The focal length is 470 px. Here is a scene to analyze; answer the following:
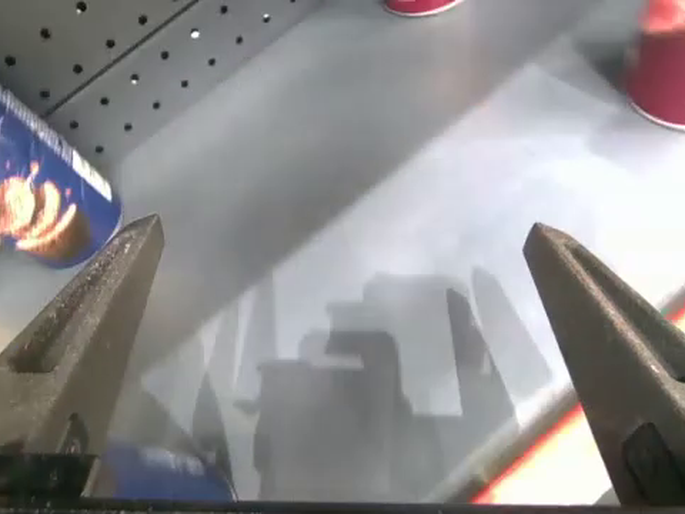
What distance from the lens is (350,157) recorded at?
275mm

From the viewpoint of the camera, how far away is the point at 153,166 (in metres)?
0.310

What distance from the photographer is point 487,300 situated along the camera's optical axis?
8.53 inches

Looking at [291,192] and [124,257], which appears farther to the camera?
[291,192]

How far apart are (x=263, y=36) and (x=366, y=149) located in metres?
0.133

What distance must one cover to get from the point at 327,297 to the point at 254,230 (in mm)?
63

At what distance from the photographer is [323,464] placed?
0.640ft

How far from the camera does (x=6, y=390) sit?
0.070 m

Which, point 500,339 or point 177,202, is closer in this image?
point 500,339

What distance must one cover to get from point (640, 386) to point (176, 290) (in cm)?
22.2

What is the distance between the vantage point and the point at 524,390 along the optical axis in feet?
0.640

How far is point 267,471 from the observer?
0.198 m

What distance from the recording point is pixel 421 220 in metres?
0.244

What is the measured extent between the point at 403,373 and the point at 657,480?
13.0 centimetres

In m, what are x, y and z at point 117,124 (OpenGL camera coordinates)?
(-0.151, 0.089, -0.304)

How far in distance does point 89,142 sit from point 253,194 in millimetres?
124

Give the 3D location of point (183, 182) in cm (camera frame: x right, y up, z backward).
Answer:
(-10.3, 4.9, -29.6)

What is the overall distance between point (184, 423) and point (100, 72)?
8.60 inches

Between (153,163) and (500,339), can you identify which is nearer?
(500,339)

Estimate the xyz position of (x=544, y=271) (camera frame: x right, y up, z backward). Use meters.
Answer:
(0.050, -0.004, -0.121)

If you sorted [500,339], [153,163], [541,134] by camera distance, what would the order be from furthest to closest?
[153,163], [541,134], [500,339]

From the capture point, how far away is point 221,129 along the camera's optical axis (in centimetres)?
31.2

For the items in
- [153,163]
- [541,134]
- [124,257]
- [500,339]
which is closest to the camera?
[124,257]
